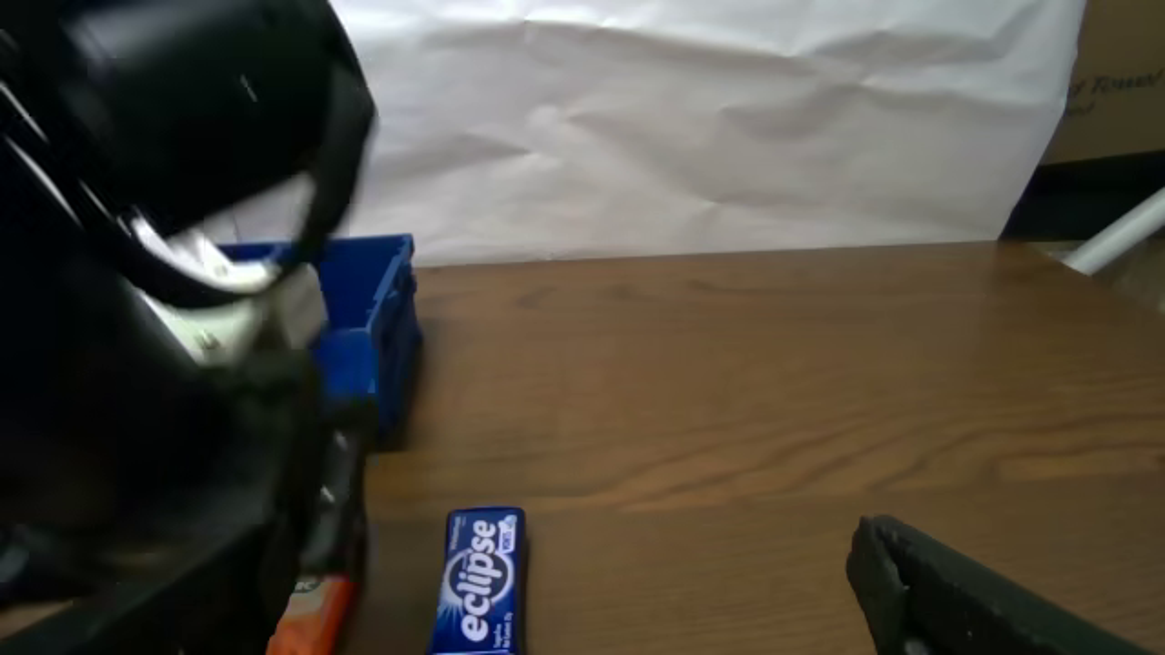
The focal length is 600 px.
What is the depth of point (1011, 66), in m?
0.561
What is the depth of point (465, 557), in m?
0.270
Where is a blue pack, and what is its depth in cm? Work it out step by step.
Position in the image: (477, 581)
Endpoints: (442, 579), (519, 581)
Apparent size = √((519 − 442)² + (581 − 579)²) = 77 px
True size ≈ 3.4 cm
Depth = focal length × true size / apparent size = 600 × 3.4 / 77 = 26.5 cm
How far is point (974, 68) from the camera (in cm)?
56.0
